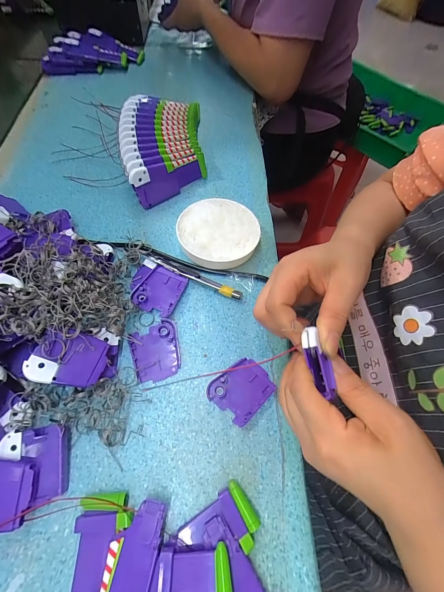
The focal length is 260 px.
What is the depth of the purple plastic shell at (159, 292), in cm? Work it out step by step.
Opposite edges: (132, 279), (178, 301)
Actual span ≈ 6.2 cm
Span in the image = sqrt((178 - 132)^2 + (301 - 279)^2) = 51 px
Distance = focal length * actual span / span in the image = 260 * 6.2 / 51 = 31.6 cm
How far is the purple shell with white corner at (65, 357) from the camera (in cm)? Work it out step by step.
Opposite edges: (23, 361), (104, 370)
Actual span ≈ 7.6 cm
Span in the image = sqrt((104 - 23)^2 + (370 - 361)^2) = 81 px
Distance = focal length * actual span / span in the image = 260 * 7.6 / 81 = 24.4 cm
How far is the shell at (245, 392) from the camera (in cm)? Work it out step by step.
Opposite edges: (261, 365), (220, 409)
Actual span ≈ 6.3 cm
Span in the image = sqrt((261 - 220)^2 + (409 - 365)^2) = 60 px
Distance = focal length * actual span / span in the image = 260 * 6.3 / 60 = 27.3 cm
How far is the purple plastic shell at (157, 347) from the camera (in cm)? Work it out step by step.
Opposite edges: (150, 327), (163, 380)
Actual span ≈ 6.1 cm
Span in the image = sqrt((163 - 150)^2 + (380 - 327)^2) = 55 px
Distance = focal length * actual span / span in the image = 260 * 6.1 / 55 = 28.8 cm
